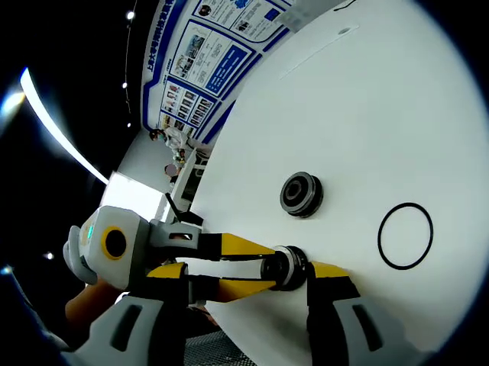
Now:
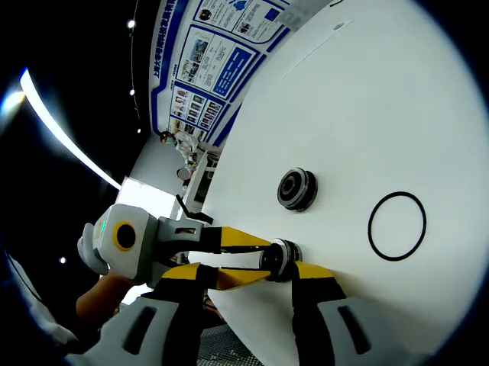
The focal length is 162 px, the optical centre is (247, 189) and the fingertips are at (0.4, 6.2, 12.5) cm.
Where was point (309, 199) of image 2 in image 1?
[315, 205]
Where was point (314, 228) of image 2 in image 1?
[320, 234]
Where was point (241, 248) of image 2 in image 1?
[242, 257]
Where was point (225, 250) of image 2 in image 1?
[224, 258]
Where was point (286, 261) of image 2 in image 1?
[293, 269]
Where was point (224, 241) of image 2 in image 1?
[225, 249]
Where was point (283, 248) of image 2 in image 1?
[288, 256]
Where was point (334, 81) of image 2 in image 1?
[339, 85]
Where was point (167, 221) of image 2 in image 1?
[160, 225]
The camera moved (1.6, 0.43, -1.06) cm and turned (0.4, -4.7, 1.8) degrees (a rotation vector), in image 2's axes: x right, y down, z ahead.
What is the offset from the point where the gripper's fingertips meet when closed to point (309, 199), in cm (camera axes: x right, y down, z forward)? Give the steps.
Same point in image 1: (315, 205)
Lens distortion: small
Without the rotation = (315, 205) rotated by (-0.4, 4.7, -1.8) degrees = (332, 204)
Shift in x = 332 - 309 = 23 px
Pixels from centre = 332 - 247 = 85 px
Depth = (focal length * move right - pixels from centre * move ahead) / shift = (162 * 1.6 - 85 * (-1.06)) / 23 = (259.2 - (-90.1)) / 23 = 349.3 / 23 = 15.2 cm
Right of the camera ~ 6.2 cm
Down from the camera ~ 1.0 cm
Offset = (right, down, depth) - fingertips = (6.2, 1.0, 15.2) - (0.4, 6.2, 12.5) = (5.8, -5.2, 2.7) cm
Between the fingers? no
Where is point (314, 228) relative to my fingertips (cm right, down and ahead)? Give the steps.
Same point in image 1: (320, 234)
Lens distortion: too large to triangulate
Estimated depth ~ 13.2 cm
Right of the camera ~ 5.9 cm
Down from the camera ~ 3.5 cm
Offset = (right, down, depth) - fingertips = (5.9, 3.5, 13.2) - (0.4, 6.2, 12.5) = (5.5, -2.7, 0.7) cm
Between the fingers? no
